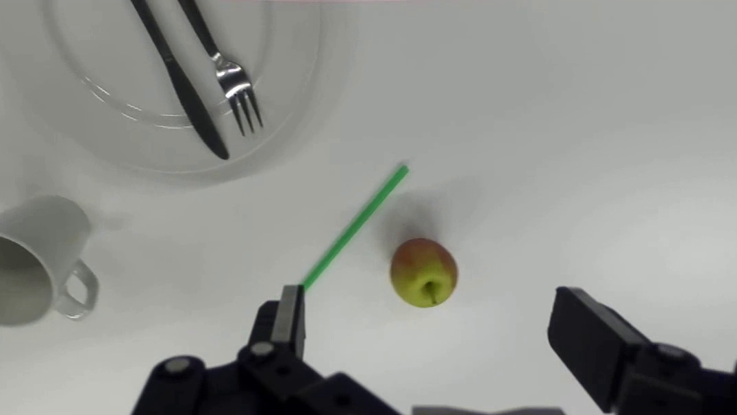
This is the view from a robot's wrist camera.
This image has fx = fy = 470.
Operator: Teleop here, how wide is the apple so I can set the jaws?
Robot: My estimate is 0.065 m.
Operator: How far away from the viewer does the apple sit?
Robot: About 0.442 m from the camera.
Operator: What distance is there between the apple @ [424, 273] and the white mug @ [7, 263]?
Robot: Somewhere around 0.380 m.
